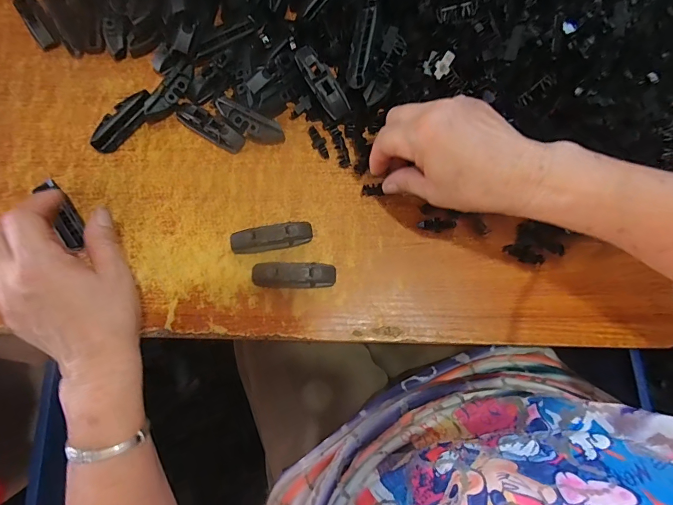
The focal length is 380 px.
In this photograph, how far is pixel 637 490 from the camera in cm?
20.6

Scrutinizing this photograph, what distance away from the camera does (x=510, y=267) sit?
35.9 centimetres

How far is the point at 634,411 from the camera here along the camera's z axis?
248 millimetres

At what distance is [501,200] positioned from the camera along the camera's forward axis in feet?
0.87

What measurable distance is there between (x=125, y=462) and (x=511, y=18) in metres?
0.43

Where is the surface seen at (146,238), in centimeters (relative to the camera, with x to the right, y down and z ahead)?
(-17.7, -1.3, 34.1)

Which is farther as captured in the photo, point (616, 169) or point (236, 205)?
point (236, 205)

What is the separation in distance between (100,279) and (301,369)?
229 millimetres

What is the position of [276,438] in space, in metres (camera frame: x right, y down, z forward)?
(-0.066, 0.203, 0.409)

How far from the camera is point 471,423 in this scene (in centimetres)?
33.4

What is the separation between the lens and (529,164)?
0.26m

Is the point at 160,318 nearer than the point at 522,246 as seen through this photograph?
Yes

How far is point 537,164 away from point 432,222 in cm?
11.6

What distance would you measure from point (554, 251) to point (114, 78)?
0.46m

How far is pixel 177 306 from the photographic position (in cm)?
32.9

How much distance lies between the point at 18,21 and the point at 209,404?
0.73 metres

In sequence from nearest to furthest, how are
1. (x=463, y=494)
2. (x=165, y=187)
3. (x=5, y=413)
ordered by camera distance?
(x=463, y=494), (x=165, y=187), (x=5, y=413)

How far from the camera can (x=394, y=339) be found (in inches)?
13.35

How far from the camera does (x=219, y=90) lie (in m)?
0.37

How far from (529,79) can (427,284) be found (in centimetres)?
18.7

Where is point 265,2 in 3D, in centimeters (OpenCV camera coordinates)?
(-7.4, -25.5, 38.3)

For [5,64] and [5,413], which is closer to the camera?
[5,64]

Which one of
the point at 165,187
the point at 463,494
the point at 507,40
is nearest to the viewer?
the point at 463,494
